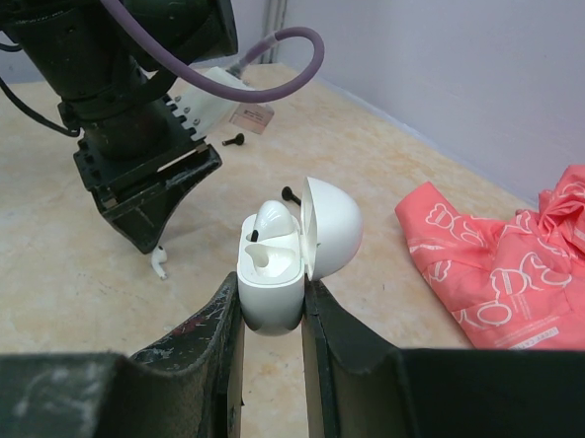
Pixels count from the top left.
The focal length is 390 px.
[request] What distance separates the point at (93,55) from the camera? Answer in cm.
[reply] Approx. 22.5 cm
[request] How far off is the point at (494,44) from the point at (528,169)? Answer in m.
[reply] Approx. 0.189 m
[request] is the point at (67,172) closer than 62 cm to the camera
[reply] Yes
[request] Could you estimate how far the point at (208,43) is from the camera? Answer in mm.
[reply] Approx. 226 mm
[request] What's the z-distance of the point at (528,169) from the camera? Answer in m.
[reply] Approx. 0.579 m
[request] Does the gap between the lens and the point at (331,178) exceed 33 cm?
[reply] Yes
